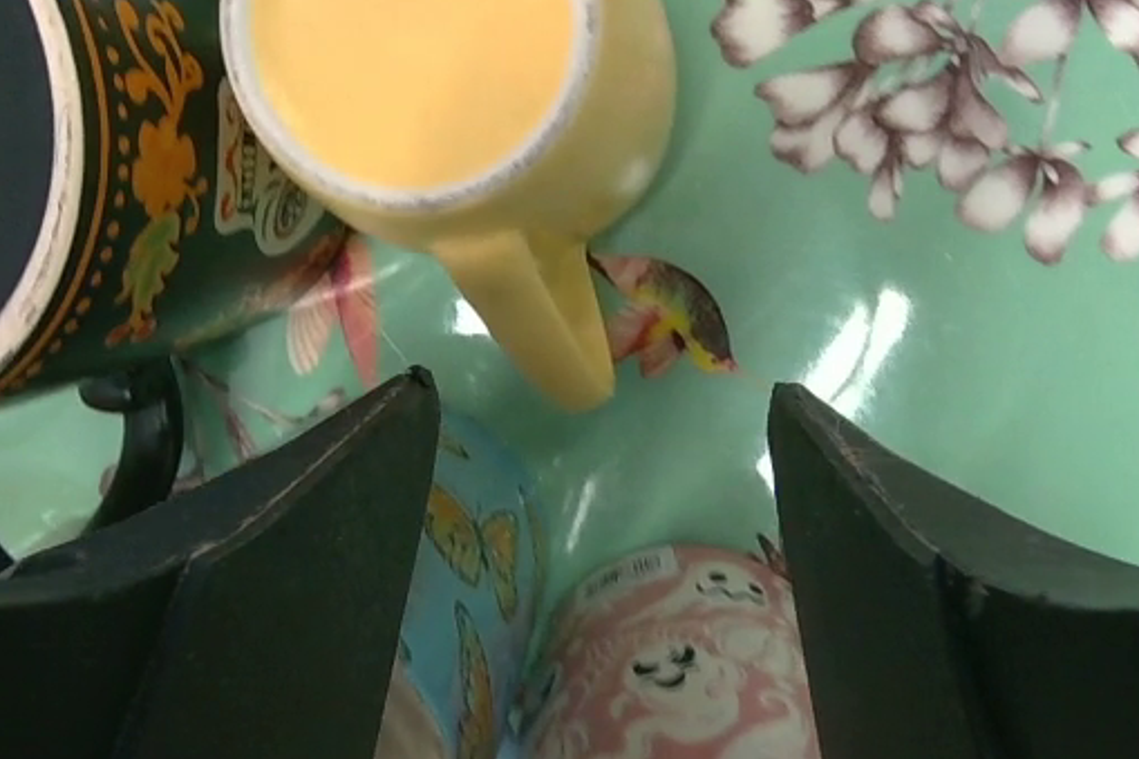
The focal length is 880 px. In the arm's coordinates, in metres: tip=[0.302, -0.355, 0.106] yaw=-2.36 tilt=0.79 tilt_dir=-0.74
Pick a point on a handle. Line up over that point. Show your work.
Handle: at (533, 294)
Where the gripper would land: (618, 350)
Error right in the image ≈ -0.012 m
Error up in the image ≈ 0.018 m
Image right, in the arm's axes = (cos(yaw), sin(yaw)) = (cos(-2.36), sin(-2.36)) = (-0.710, -0.704)
Image up, in the arm's axes = (-sin(yaw), cos(yaw)) = (0.704, -0.710)
Move = error right × image right + error up × image up = -0.012 × (-0.710, -0.704) + 0.018 × (0.704, -0.710) = (0.021, -0.004) m
Target = tip + move = (0.302, -0.355) + (0.021, -0.004) = (0.323, -0.359) m
Length of the move = √(0.021² + (-0.004)²) = 0.021 m
Already lined up (within 0.02 m)? 0.021 ≥ 0.02, so no
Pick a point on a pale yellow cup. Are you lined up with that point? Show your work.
Pale yellow cup: at (509, 231)
Where the gripper would land: (618, 350)
Error right in the image ≈ -0.014 m
Error up in the image ≈ 0.029 m
Image right, in the arm's axes = (cos(yaw), sin(yaw)) = (cos(-2.36), sin(-2.36)) = (-0.710, -0.704)
Image up, in the arm's axes = (-sin(yaw), cos(yaw)) = (0.704, -0.710)
Move = error right × image right + error up × image up = -0.014 × (-0.710, -0.704) + 0.029 × (0.704, -0.710) = (0.030, -0.011) m
Target = tip + move = (0.302, -0.355) + (0.030, -0.011) = (0.332, -0.366) m
Length of the move = √(0.030² + (-0.011)²) = 0.032 m
Lined up (within 0.02 m)? 0.032 ≥ 0.02, so no
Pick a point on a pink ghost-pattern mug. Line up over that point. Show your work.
Pink ghost-pattern mug: at (667, 715)
Where the gripper would land: (618, 350)
Error right in the image ≈ 0.013 m
Error up in the image ≈ -0.064 m
Image right, in the arm's axes = (cos(yaw), sin(yaw)) = (cos(-2.36), sin(-2.36)) = (-0.710, -0.704)
Image up, in the arm's axes = (-sin(yaw), cos(yaw)) = (0.704, -0.710)
Move = error right × image right + error up × image up = 0.013 × (-0.710, -0.704) + (-0.064) × (0.704, -0.710) = (-0.054, 0.036) m
Target = tip + move = (0.302, -0.355) + (-0.054, 0.036) = (0.248, -0.319) m
Length of the move = √((-0.054)² + 0.036²) = 0.065 m
Already lined up (within 0.02 m)? 0.065 ≥ 0.02, so no
